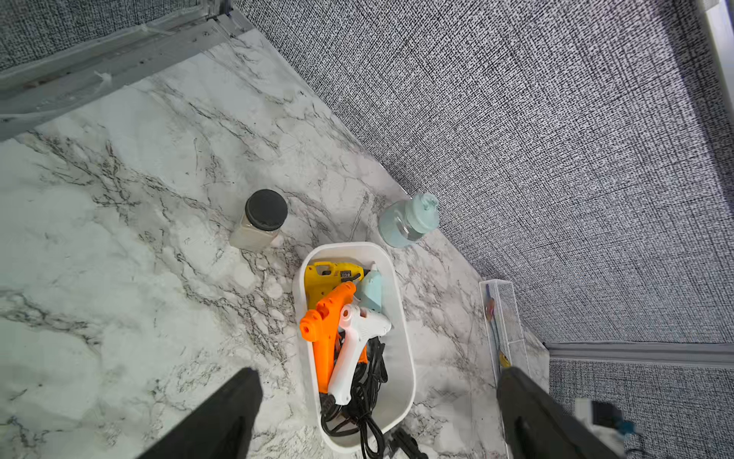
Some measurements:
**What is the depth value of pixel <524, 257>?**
approx. 63.4cm

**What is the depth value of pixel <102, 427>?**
approx. 24.0cm

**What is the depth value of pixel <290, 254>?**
approx. 39.4cm

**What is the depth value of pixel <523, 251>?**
approx. 62.6cm

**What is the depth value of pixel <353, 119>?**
approx. 54.4cm

